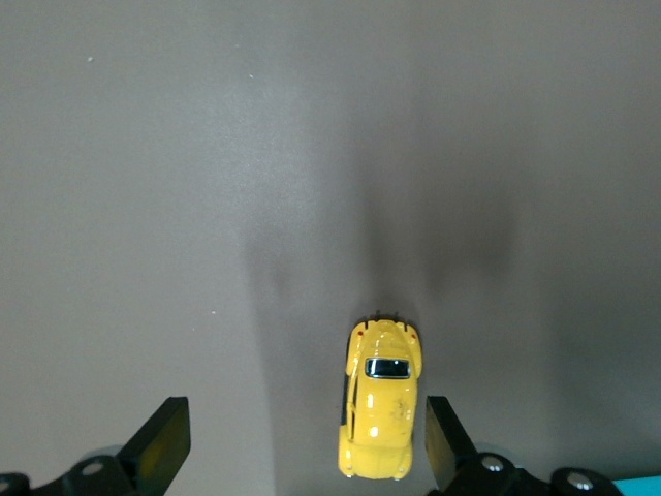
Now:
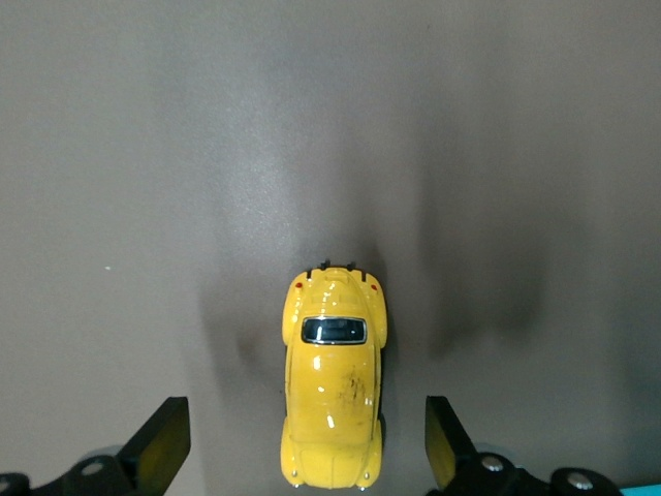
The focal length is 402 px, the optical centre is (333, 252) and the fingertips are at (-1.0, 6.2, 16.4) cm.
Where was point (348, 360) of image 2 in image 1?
[397, 390]
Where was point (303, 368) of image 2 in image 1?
[363, 393]
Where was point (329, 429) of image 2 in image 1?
[381, 437]
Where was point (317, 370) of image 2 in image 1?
[374, 395]
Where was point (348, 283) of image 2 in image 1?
[395, 333]
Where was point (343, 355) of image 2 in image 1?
[393, 386]
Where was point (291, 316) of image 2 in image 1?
[355, 355]
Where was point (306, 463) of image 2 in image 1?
[359, 460]
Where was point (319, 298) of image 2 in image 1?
[375, 343]
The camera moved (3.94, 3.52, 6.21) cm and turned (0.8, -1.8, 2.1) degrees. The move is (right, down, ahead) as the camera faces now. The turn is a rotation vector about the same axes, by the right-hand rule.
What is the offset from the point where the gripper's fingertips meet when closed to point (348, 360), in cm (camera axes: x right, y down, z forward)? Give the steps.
Match in image 1: (397, 390)
Lens distortion: small
Corrected for the turn = (397, 390) rotated by (-0.8, 1.8, -2.1) degrees = (416, 394)
Parallax in x = 416 - 348 = 68 px
Pixels from centre = 416 - 333 = 83 px
Depth = (focal length · move right - pixels from centre · move ahead) / parallax = (402 · 3.94 - 83 · 6.21) / 68 = (1583.88 - 515.43) / 68 = 1068.45 / 68 = 15.7 cm
Right of the camera = (x - centre x) · depth / focal length = (348 - 333) · 15.7 / 402 = 0.6 cm
Down from the camera = (y - centre y) · depth / focal length = (360 - 252) · 15.7 / 402 = 4.2 cm
From the fingertips = (right, down, depth) - fingertips = (0.6, 4.2, 15.7) - (-1.0, 6.2, 16.4) = (1.6, -2.0, -0.7) cm
Between the fingers? no
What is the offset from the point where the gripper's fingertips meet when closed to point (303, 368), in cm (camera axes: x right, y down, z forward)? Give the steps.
Match in image 1: (363, 393)
Lens distortion: small
Corrected for the turn = (363, 393) rotated by (-0.8, 1.8, -2.1) degrees = (381, 398)
Parallax in x = 381 - 303 = 78 px
Pixels from centre = 381 - 333 = 48 px
Depth = (focal length · move right - pixels from centre · move ahead) / parallax = (402 · 3.94 - 48 · 6.21) / 78 = (1583.88 - 298.08) / 78 = 1285.8 / 78 = 16.5 cm
Right of the camera = (x - centre x) · depth / focal length = (303 - 333) · 16.5 / 402 = -1.2 cm
Down from the camera = (y - centre y) · depth / focal length = (368 - 252) · 16.5 / 402 = 4.8 cm
From the fingertips = (right, down, depth) - fingertips = (-1.2, 4.8, 16.5) - (-1.0, 6.2, 16.4) = (-0.2, -1.4, 0.1) cm
Between the fingers? maybe
